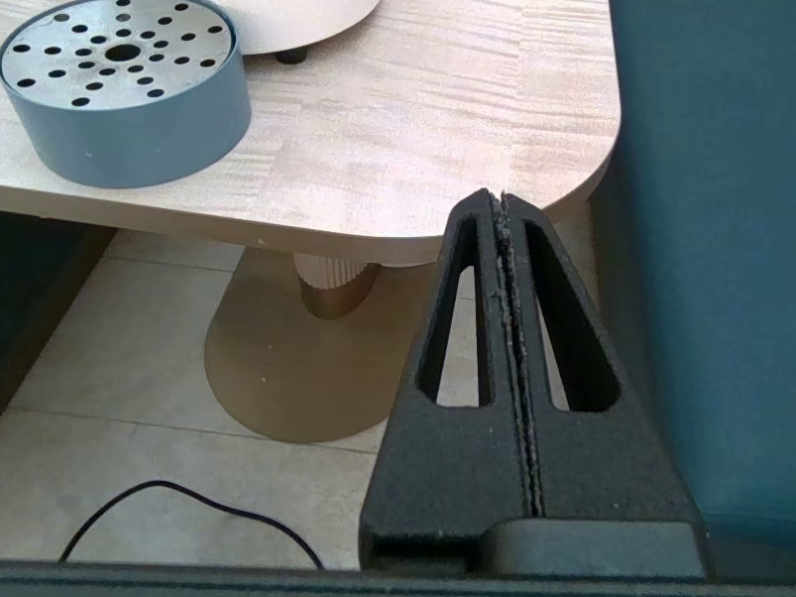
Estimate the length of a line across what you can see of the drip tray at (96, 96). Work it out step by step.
Real size ≈ 11.1 cm
Edges: (18, 114), (242, 64)
Apparent size = √((242 - 18)² + (114 - 64)²) = 230 px
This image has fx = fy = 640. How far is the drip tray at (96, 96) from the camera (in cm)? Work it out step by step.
Depth = focal length × real size / apparent size = 640 × 11.1 / 230 = 30.9 cm
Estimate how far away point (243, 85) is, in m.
0.361
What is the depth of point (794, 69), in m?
0.941
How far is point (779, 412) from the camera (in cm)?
55.8
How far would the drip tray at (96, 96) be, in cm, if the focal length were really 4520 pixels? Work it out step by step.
Depth = focal length × real size / apparent size = 4520 × 11.1 / 230 = 218.1 cm
